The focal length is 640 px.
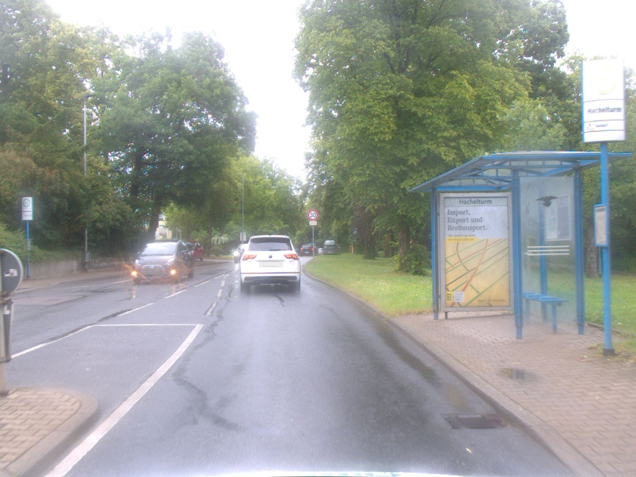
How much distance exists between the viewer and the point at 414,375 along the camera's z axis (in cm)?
719

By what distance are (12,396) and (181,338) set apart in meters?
4.05

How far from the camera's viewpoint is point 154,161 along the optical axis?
45.3 m

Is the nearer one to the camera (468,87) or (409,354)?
(409,354)

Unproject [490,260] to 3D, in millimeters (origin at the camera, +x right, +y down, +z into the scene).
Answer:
(3073, 368, 11429)

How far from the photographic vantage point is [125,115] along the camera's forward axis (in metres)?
40.0

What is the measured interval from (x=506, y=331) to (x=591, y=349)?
1820 mm

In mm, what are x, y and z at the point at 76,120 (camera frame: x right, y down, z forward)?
(-13220, -6179, 35119)

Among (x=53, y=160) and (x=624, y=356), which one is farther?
(x=53, y=160)

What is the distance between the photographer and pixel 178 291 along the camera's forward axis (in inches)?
755

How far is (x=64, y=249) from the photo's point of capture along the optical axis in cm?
3366

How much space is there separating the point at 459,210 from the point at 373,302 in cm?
376

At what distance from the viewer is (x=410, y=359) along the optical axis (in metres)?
8.24

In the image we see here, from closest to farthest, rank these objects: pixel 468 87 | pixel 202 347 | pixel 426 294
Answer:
pixel 202 347 → pixel 426 294 → pixel 468 87

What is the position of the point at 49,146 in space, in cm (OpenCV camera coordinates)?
(-1195, -390, 2855)

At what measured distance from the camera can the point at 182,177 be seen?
1656 inches

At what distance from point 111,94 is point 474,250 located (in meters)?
36.0

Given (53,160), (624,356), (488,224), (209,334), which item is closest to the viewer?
(624,356)

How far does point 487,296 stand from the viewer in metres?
11.4

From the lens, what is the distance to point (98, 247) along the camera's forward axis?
35.9m

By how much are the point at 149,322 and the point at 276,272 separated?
6712mm

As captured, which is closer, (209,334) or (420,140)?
(209,334)

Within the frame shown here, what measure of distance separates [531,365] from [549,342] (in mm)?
1314
